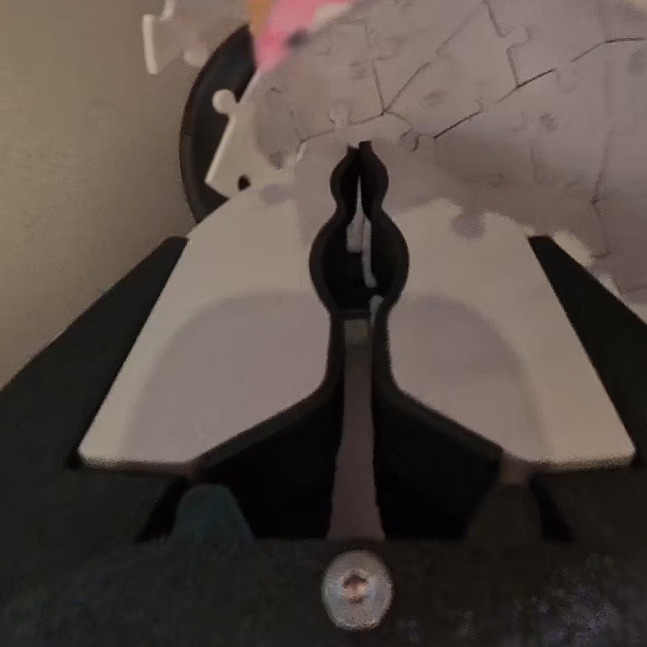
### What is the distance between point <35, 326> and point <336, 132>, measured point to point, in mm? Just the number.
82

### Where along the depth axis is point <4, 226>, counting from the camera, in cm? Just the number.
13.7

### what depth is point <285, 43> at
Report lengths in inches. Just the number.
2.5

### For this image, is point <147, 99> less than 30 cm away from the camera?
yes

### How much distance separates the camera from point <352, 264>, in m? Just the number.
0.151

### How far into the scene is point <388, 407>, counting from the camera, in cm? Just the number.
7.4

